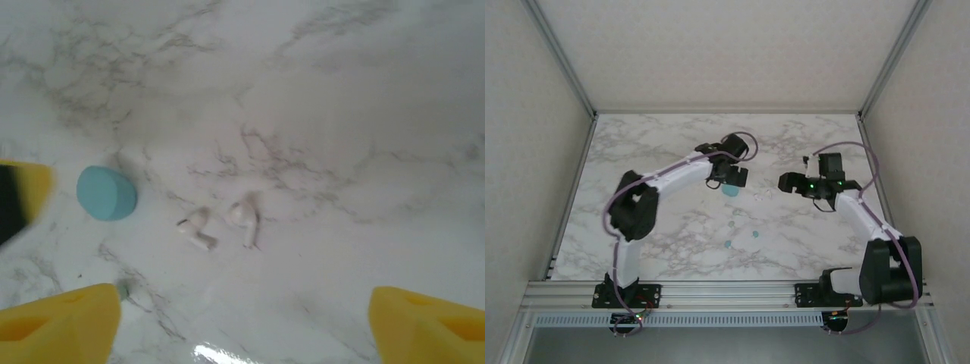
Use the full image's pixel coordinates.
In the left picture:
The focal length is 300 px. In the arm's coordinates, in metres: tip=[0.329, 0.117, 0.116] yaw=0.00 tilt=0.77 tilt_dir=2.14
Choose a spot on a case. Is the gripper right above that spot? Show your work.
Case: at (107, 193)
Going straight down, the gripper lands at: (324, 268)
Offset right in the image ≈ -0.174 m
Offset up in the image ≈ 0.056 m
Image right, in the arm's axes = (cos(yaw), sin(yaw)) = (cos(0.00), sin(0.00)) = (1.000, 0.000)
Image up, in the arm's axes = (-sin(yaw), cos(yaw)) = (0.000, 1.000)
Move = offset right × image right + offset up × image up = -0.174 × (1.000, 0.000) + 0.056 × (0.000, 1.000) = (-0.174, 0.056) m
Goal = tip + move = (0.329, 0.117) + (-0.174, 0.056) = (0.155, 0.173) m
Distance to move = √((-0.174)² + 0.056²) = 0.183 m
Lined up (within 0.02 m)? 0.183 ≥ 0.02, so no
